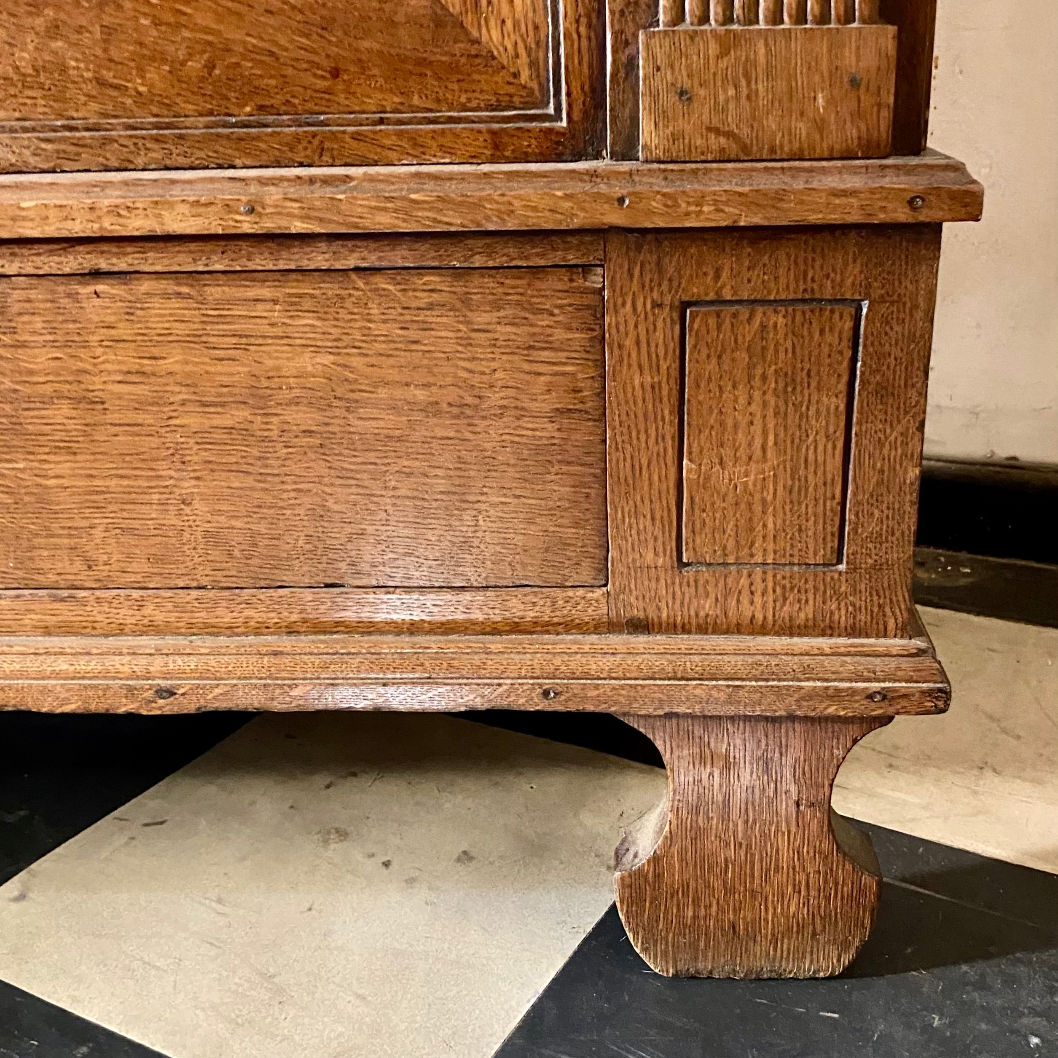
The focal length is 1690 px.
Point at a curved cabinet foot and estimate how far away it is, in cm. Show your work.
Pixel: (748, 852)
Edges: (735, 976), (761, 716)
Size in the image = √((761 − 735)² + (976 − 716)²) = 261 px
Physical size ≈ 12.0 cm
Distance = focal length × physical size / size in the image = 1690 × 12.0 / 261 = 77.7 cm
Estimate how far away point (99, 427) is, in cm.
73.2
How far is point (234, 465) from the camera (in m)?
0.734
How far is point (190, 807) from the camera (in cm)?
95.0
